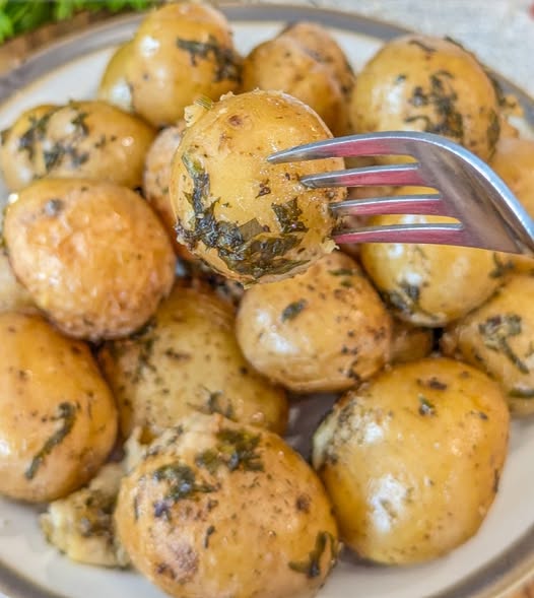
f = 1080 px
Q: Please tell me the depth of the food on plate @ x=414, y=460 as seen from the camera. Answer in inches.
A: About 10.1in from the camera.
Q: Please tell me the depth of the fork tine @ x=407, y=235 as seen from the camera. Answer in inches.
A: About 9.0in from the camera.
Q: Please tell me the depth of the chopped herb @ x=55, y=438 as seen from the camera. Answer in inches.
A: About 10.4in from the camera.
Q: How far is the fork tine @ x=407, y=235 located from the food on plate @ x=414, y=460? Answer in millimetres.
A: 58mm or so.
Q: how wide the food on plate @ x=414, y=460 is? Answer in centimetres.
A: Maybe 4.4cm.
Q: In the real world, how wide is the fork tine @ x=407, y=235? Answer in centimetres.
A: It's about 0.4cm across.
